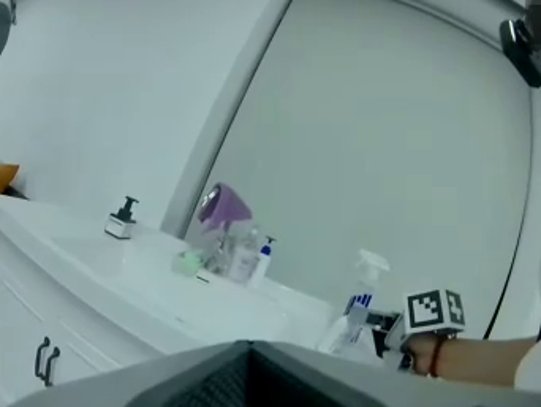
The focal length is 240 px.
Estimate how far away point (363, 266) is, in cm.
60.1
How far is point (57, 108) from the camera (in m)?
1.043
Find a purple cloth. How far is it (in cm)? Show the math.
Location: (225, 206)
Endpoints: (205, 229), (238, 195)
Apparent size = sqrt((238 - 205)^2 + (229 - 195)^2) = 47 px
Actual size: about 13.9 cm
Depth = focal length * actual size / apparent size = 240 * 13.9 / 47 = 71.0 cm
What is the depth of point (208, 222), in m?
0.654
